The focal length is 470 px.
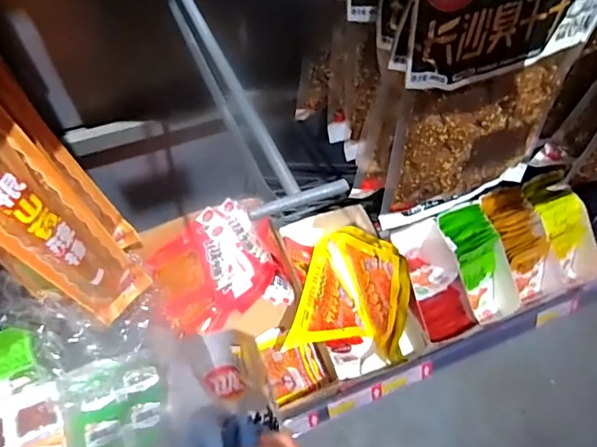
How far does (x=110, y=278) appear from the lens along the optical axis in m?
0.620

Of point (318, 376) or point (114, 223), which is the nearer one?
point (114, 223)

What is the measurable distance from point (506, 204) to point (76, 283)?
0.664 m

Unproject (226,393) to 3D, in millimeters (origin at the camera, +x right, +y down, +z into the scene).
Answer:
(-52, 124, 343)

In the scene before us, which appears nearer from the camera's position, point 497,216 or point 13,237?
point 13,237

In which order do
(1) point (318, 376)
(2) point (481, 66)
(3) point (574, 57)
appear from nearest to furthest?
(2) point (481, 66), (3) point (574, 57), (1) point (318, 376)

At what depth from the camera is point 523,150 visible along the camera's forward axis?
57.7cm

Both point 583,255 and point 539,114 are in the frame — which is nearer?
point 539,114

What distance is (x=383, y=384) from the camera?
762mm

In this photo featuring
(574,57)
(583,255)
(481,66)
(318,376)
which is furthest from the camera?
(583,255)

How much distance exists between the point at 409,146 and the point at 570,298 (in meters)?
0.568

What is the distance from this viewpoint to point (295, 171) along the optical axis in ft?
2.849

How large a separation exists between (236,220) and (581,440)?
715 millimetres

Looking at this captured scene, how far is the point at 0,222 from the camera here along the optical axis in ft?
1.463

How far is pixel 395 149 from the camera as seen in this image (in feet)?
1.610

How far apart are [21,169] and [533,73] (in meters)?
0.510

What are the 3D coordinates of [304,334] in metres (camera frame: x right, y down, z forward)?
(0.008, 0.158, 0.666)

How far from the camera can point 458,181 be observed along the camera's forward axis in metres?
0.544

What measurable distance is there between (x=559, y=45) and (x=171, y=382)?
470 mm

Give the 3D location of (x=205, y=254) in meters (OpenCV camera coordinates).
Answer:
(-0.154, 0.051, 0.771)

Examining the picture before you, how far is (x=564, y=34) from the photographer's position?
1.509ft

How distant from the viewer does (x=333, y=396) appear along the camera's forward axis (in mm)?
743

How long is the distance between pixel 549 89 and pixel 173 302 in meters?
0.592
